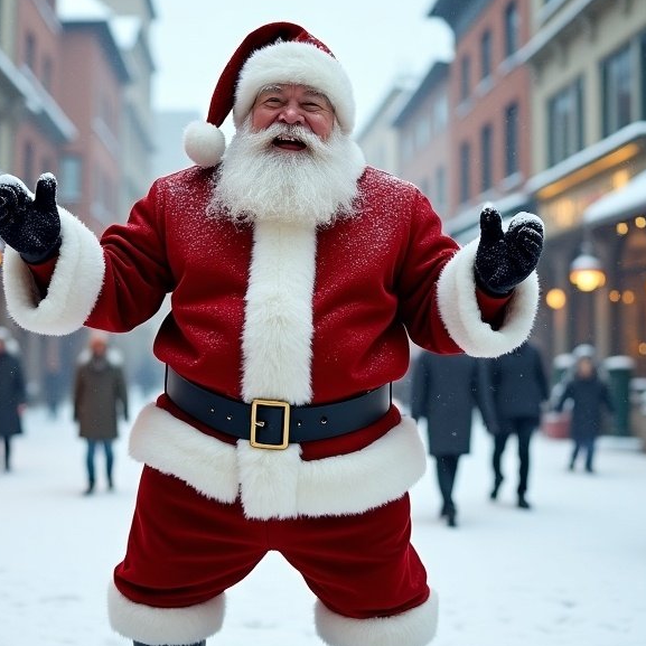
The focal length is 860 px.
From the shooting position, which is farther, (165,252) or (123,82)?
(123,82)

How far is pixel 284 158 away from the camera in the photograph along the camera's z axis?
8.51 feet

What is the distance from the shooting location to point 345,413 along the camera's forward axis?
8.08 ft

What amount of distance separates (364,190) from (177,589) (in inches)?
52.8

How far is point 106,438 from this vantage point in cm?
905

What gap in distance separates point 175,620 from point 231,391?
2.37 feet

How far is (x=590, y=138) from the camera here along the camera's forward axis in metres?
18.1

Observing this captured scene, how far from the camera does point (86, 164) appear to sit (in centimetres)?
2739

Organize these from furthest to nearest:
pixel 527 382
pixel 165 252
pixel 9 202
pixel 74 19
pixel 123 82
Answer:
1. pixel 123 82
2. pixel 74 19
3. pixel 527 382
4. pixel 165 252
5. pixel 9 202

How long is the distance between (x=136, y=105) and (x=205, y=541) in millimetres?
37216

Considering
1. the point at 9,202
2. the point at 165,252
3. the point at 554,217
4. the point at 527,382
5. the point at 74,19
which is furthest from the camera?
the point at 74,19

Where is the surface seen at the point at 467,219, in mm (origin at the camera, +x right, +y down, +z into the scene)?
(3972, -2803, 24809)

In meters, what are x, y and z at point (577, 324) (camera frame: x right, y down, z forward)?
(5.52, 0.07, 19.39)

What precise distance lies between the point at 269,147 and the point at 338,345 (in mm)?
644

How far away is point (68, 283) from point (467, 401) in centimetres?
562

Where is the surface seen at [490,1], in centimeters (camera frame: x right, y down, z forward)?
(438, -841, 2431)

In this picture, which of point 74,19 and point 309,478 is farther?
point 74,19

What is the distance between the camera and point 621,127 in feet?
56.3

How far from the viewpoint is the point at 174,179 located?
2793mm

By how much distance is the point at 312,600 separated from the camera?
4.62m

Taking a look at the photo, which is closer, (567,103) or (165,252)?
(165,252)

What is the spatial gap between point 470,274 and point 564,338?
59.1 ft

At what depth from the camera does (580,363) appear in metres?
11.9
